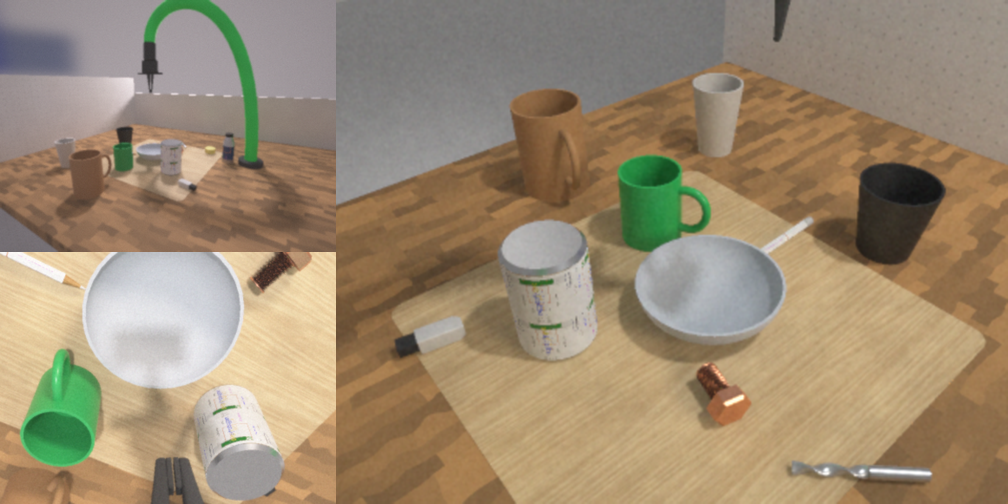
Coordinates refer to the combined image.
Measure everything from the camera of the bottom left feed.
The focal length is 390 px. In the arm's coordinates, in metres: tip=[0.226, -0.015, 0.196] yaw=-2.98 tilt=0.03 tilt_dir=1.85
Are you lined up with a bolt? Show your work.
Bolt: at (280, 266)
Where the gripper would land: (151, 266)
Offset right in the picture ≈ 0.112 m
Offset up in the picture ≈ 0.003 m
Picture right, in the arm's axes = (cos(yaw), sin(yaw)) = (cos(-2.98), sin(-2.98)) = (-0.987, -0.161)
Picture up, in the arm's axes = (-sin(yaw), cos(yaw)) = (0.161, -0.987)
Move = offset right * picture right + offset up * picture up = 0.112 * (-0.987, -0.161) + 0.003 * (0.161, -0.987) = (-0.110, -0.021) m
Goal = tip + move = (0.226, -0.015) + (-0.110, -0.021) = (0.116, -0.036) m
Length of the move = sqrt((-0.110)^2 + (-0.021)^2) = 0.112 m
Lined up (within 0.02 m)? 0.112 >= 0.02, so no
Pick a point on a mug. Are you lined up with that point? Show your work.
Mug: at (60, 428)
Where the gripper would land: (151, 266)
Offset right in the picture ≈ -0.103 m
Offset up in the picture ≈ -0.165 m
Picture right, in the arm's axes = (cos(yaw), sin(yaw)) = (cos(-2.98), sin(-2.98)) = (-0.987, -0.161)
Picture up, in the arm's axes = (-sin(yaw), cos(yaw)) = (0.161, -0.987)
Move = offset right * picture right + offset up * picture up = -0.103 * (-0.987, -0.161) + (-0.165) * (0.161, -0.987) = (0.075, 0.179) m
Goal = tip + move = (0.226, -0.015) + (0.075, 0.179) = (0.301, 0.164) m
Length of the move = sqrt(0.075^2 + 0.179^2) = 0.194 m
Lined up (within 0.02 m)? 0.194 >= 0.02, so no
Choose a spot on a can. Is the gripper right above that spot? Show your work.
Can: at (236, 444)
Where the gripper would land: (151, 266)
Offset right in the picture ≈ 0.073 m
Offset up in the picture ≈ -0.128 m
Picture right, in the arm's axes = (cos(yaw), sin(yaw)) = (cos(-2.98), sin(-2.98)) = (-0.987, -0.161)
Picture up, in the arm's axes = (-sin(yaw), cos(yaw)) = (0.161, -0.987)
Move = offset right * picture right + offset up * picture up = 0.073 * (-0.987, -0.161) + (-0.128) * (0.161, -0.987) = (-0.093, 0.115) m
Goal = tip + move = (0.226, -0.015) + (-0.093, 0.115) = (0.133, 0.100) m
Length of the move = sqrt((-0.093)^2 + 0.115^2) = 0.148 m
Lined up (within 0.02 m)? 0.148 >= 0.02, so no
